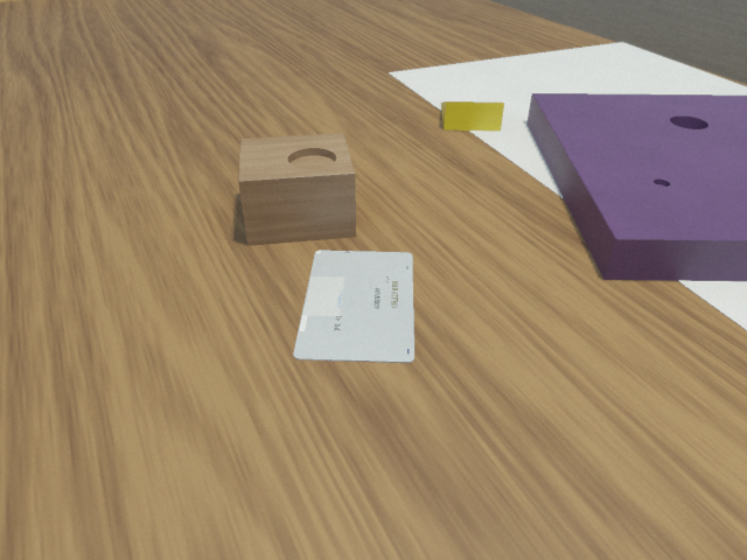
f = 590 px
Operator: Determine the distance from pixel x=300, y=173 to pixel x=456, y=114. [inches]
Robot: 8
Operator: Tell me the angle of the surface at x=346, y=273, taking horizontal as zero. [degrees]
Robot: 0
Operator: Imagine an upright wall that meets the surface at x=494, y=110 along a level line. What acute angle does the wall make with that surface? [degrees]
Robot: 0
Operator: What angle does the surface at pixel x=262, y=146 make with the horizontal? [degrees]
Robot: 0
